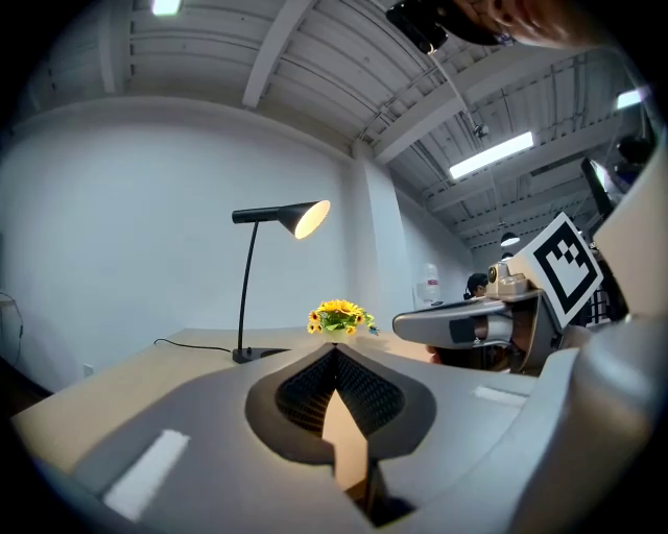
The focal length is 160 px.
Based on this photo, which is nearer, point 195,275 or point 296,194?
point 195,275

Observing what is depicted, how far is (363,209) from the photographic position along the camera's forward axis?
170.1 centimetres

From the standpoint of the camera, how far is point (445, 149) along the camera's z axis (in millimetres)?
2192

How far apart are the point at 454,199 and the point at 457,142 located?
4.372 feet

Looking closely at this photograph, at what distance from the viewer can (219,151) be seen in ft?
3.284

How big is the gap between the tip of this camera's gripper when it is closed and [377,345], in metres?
0.482

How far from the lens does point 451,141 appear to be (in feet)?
6.524

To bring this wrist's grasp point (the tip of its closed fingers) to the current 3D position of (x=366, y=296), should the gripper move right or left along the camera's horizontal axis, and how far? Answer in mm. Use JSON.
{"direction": "right", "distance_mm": 291}

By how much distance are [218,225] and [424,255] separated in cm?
315.5

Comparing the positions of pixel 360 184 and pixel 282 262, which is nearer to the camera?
pixel 282 262

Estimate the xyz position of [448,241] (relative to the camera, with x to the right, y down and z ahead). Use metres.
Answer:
(3.256, -0.679, 3.934)

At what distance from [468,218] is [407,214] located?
2.904 meters

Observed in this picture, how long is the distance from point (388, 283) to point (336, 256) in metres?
0.553

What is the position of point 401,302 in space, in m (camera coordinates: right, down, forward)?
(0.655, 0.375, 1.463)

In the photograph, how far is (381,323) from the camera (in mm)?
1271

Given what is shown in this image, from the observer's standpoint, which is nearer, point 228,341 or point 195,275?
point 228,341

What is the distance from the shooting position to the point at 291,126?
1.479 metres

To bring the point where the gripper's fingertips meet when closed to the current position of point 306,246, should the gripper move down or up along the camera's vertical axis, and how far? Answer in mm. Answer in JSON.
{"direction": "up", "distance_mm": 207}

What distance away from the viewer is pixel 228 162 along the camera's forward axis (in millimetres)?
1033

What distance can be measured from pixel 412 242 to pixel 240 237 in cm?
266.2

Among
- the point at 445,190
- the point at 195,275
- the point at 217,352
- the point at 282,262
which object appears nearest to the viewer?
the point at 217,352

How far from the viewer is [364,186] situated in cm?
177.1

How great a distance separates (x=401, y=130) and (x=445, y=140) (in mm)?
1097

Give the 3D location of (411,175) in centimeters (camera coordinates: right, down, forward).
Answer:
(167.6, -195.1, 296.9)

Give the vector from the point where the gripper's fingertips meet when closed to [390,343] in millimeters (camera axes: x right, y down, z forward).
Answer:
(199, 237, 418)

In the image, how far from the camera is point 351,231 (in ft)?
5.517

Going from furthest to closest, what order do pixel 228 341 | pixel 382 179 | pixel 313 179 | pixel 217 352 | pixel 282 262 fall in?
pixel 382 179
pixel 313 179
pixel 282 262
pixel 228 341
pixel 217 352
